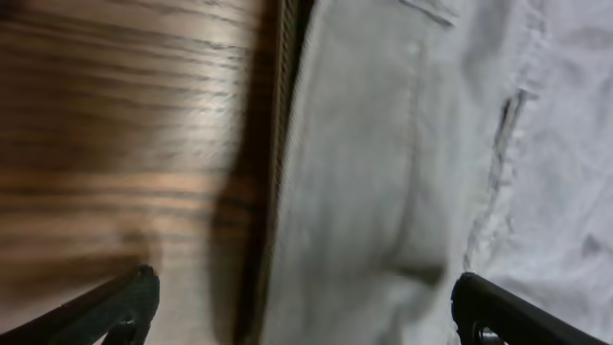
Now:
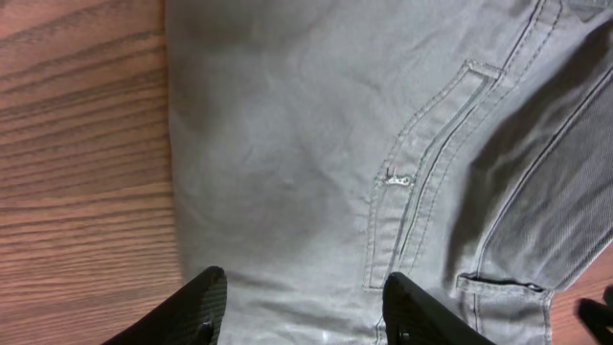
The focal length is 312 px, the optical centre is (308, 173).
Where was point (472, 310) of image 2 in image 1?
out of view
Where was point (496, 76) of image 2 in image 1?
out of view
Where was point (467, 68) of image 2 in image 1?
out of view
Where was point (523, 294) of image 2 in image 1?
out of view
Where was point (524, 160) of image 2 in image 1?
out of view
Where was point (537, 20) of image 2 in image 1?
out of view
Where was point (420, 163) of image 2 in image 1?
out of view
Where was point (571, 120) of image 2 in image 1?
out of view
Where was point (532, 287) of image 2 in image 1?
out of view
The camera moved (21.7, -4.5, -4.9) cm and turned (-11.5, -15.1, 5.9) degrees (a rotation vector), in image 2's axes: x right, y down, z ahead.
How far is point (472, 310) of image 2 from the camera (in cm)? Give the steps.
Same point in image 1: out of view, so can't triangulate
Estimated depth ≈ 27.8 cm
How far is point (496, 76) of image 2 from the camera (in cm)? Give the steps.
Same point in image 1: out of view, so can't triangulate
Estimated depth ≈ 19.3 cm
